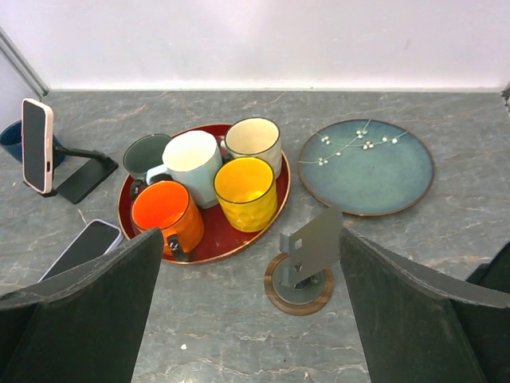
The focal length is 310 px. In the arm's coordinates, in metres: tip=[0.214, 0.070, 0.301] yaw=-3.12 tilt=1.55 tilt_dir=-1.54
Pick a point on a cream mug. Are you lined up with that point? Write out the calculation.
Cream mug: at (253, 140)
Spot straight below the gripper: (292, 361)
Gap right in the picture ≈ -0.031 m
Gap up in the picture ≈ 0.312 m
Picture right, in the arm's axes = (cos(yaw), sin(yaw)) = (cos(-3.12), sin(-3.12)) = (-1.000, -0.022)
Picture up, in the arm's axes = (-sin(yaw), cos(yaw)) = (0.022, -1.000)
Move = gap right · picture right + gap up · picture up = -0.031 · (-1.000, -0.022) + 0.312 · (0.022, -1.000) = (0.038, -0.311) m
New position = tip + move = (0.214, 0.070) + (0.038, -0.311) = (0.252, -0.241) m
Distance to move = √(0.038² + (-0.311)²) = 0.313 m
Lined up (within 0.02 m)? 0.313 ≥ 0.02, so no
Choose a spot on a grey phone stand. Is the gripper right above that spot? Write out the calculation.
Grey phone stand: at (307, 255)
Spot straight below the gripper: (292, 361)
Gap right in the picture ≈ 0.030 m
Gap up in the picture ≈ 0.089 m
Picture right, in the arm's axes = (cos(yaw), sin(yaw)) = (cos(-3.12), sin(-3.12)) = (-1.000, -0.022)
Picture up, in the arm's axes = (-sin(yaw), cos(yaw)) = (0.022, -1.000)
Move = gap right · picture right + gap up · picture up = 0.030 · (-1.000, -0.022) + 0.089 · (0.022, -1.000) = (-0.028, -0.090) m
New position = tip + move = (0.214, 0.070) + (-0.028, -0.090) = (0.186, -0.020) m
Distance to move = √((-0.028)² + (-0.090)²) = 0.094 m
Lined up (within 0.02 m)? 0.094 ≥ 0.02, so no
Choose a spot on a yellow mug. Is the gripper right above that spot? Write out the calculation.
Yellow mug: at (245, 191)
Spot straight below the gripper: (292, 361)
Gap right in the picture ≈ -0.055 m
Gap up in the picture ≈ 0.248 m
Picture right, in the arm's axes = (cos(yaw), sin(yaw)) = (cos(-3.12), sin(-3.12)) = (-1.000, -0.022)
Picture up, in the arm's axes = (-sin(yaw), cos(yaw)) = (0.022, -1.000)
Move = gap right · picture right + gap up · picture up = -0.055 · (-1.000, -0.022) + 0.248 · (0.022, -1.000) = (0.060, -0.247) m
New position = tip + move = (0.214, 0.070) + (0.060, -0.247) = (0.274, -0.177) m
Distance to move = √(0.060² + (-0.247)²) = 0.254 m
Lined up (within 0.02 m)? 0.254 ≥ 0.02, so no
